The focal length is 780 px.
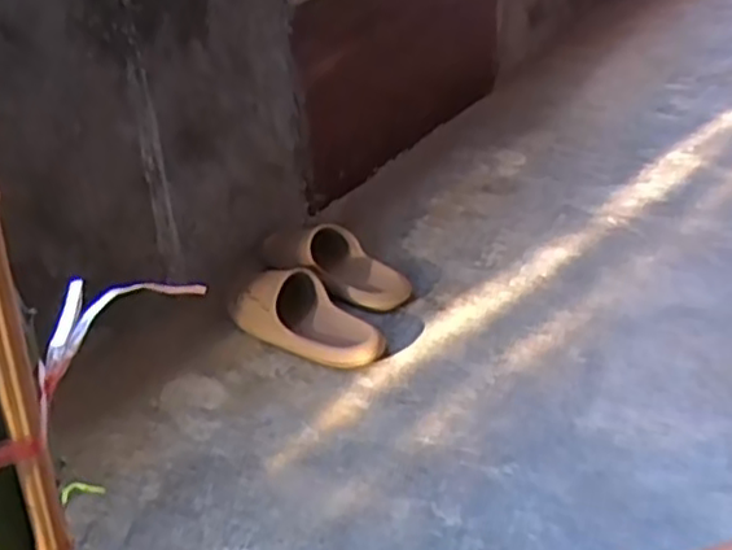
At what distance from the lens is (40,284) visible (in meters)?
0.945

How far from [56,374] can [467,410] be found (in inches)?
28.02

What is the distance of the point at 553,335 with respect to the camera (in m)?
1.102

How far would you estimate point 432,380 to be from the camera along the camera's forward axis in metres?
1.027

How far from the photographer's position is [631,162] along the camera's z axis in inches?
61.34

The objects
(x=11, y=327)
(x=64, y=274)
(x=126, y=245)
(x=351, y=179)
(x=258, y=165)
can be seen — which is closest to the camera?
(x=11, y=327)

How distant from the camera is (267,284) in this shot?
3.645 ft

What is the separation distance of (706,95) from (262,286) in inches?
51.30

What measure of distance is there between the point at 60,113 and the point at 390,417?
549 millimetres

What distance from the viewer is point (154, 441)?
95.6cm

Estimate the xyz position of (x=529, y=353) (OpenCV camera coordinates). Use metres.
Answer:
(0.223, 0.107, 1.074)

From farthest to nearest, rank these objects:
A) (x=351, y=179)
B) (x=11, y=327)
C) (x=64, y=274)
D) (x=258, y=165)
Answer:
1. (x=351, y=179)
2. (x=258, y=165)
3. (x=64, y=274)
4. (x=11, y=327)

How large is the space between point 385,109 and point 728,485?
1.280 meters

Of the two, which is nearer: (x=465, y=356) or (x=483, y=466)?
(x=483, y=466)

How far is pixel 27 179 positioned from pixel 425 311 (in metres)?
0.576

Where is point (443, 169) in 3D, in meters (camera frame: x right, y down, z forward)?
(0.152, -0.207, 1.525)

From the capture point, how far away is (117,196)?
3.389ft

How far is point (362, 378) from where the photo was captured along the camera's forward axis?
103.8cm

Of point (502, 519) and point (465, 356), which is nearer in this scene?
point (502, 519)

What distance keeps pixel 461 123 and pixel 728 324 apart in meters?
0.772

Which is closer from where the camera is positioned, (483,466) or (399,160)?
(483,466)

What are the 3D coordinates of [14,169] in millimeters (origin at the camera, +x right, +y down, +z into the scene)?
(-411, -124, 893)

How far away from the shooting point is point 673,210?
1397mm
